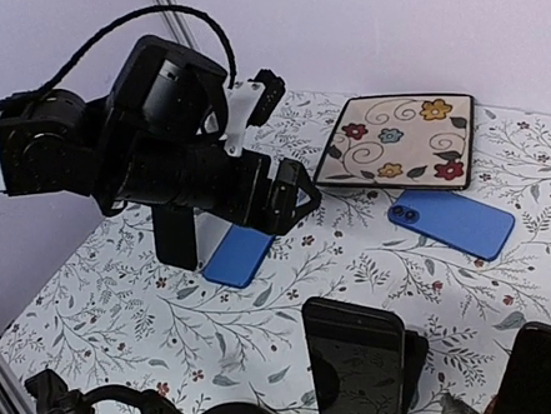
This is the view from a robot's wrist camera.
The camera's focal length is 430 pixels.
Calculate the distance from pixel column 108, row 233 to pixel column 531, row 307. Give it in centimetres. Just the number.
63.6
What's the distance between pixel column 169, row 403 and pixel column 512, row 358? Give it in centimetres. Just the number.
23.6
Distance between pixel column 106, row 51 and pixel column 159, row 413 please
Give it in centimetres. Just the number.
69.3
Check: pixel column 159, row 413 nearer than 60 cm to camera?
Yes
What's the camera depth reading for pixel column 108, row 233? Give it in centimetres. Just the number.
69.1
